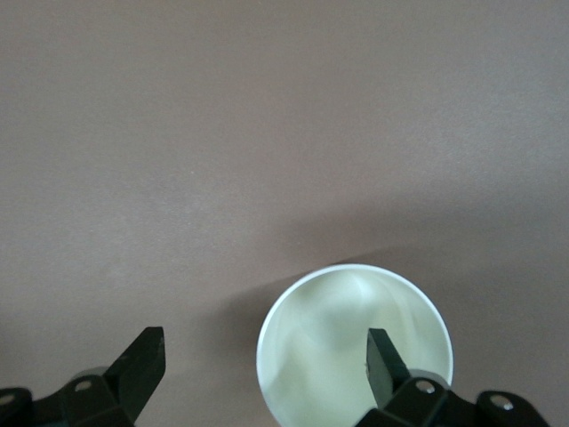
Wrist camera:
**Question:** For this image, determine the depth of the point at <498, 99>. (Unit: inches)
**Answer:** 8.6

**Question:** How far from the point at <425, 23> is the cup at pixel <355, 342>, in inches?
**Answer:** 8.2

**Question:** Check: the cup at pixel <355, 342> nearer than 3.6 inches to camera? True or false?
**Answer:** false

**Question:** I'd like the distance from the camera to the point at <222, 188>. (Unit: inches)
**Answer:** 8.7

